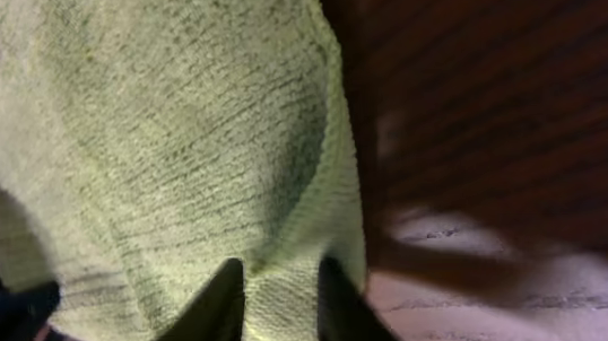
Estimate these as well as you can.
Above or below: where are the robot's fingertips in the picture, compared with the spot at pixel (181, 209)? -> below
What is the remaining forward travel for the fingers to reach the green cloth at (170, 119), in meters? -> 0.03
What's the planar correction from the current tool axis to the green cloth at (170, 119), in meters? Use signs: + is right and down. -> [-0.03, -0.03]
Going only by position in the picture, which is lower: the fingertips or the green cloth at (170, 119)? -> the fingertips
